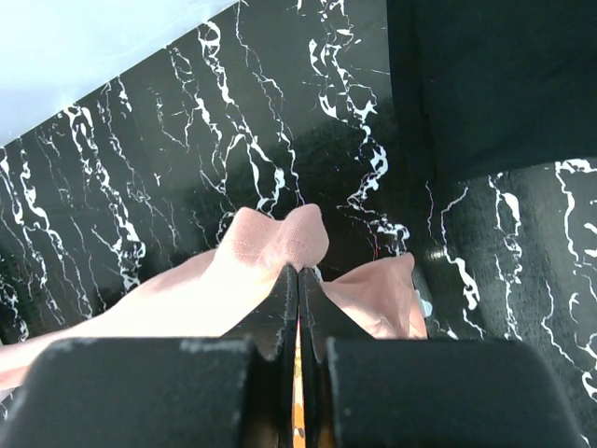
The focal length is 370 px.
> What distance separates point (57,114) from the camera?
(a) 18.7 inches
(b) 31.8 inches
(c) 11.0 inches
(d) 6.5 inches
(a) 18.7 inches
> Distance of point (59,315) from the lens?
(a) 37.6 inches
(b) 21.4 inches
(b) 21.4 inches
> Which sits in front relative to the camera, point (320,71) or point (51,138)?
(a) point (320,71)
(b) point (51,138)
(a) point (320,71)
